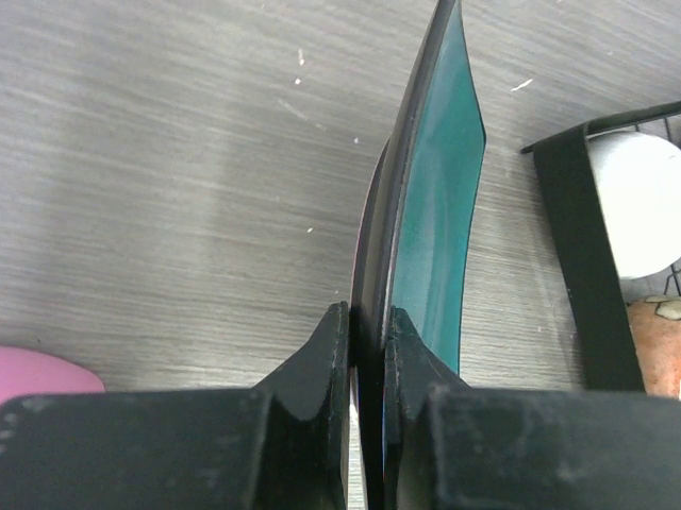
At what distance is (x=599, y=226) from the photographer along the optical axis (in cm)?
30.3

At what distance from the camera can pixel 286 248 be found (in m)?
0.308

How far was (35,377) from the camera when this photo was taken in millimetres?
252

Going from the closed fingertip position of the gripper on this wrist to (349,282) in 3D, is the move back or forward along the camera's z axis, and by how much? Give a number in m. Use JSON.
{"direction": "forward", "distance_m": 0.169}

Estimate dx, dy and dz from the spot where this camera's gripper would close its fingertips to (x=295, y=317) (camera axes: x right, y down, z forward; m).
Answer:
(-0.037, 0.022, 0.158)

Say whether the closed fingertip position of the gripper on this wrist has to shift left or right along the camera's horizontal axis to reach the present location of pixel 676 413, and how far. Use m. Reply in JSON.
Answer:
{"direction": "right", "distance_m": 0.016}

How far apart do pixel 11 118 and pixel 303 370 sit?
0.268m

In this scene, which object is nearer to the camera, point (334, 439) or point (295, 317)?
point (334, 439)

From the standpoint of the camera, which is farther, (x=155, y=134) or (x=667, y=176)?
(x=667, y=176)

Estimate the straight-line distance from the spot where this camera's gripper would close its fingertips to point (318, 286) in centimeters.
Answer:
16.5

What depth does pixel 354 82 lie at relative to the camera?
0.329 m

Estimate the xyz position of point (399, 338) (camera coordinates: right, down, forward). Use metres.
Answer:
(0.014, 0.019, 0.106)

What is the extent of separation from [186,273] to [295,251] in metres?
0.069

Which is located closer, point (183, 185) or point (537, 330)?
point (183, 185)

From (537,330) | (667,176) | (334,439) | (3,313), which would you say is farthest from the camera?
(537,330)

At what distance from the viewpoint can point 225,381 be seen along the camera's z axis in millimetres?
292

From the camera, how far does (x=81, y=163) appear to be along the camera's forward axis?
275 millimetres

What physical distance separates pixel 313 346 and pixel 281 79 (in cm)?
25.5

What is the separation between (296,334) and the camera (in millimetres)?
306

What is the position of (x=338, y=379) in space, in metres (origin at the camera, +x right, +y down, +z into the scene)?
(0.000, 0.023, 0.087)

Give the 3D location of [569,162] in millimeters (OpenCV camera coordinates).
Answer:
(162, -66, 312)

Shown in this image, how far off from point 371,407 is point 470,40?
348 millimetres

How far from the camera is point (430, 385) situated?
79mm

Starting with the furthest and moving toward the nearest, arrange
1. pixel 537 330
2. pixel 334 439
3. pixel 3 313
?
pixel 537 330 → pixel 3 313 → pixel 334 439

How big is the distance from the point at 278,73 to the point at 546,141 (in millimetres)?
199

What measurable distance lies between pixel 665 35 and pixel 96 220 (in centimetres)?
53.1

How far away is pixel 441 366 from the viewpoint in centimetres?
8.9
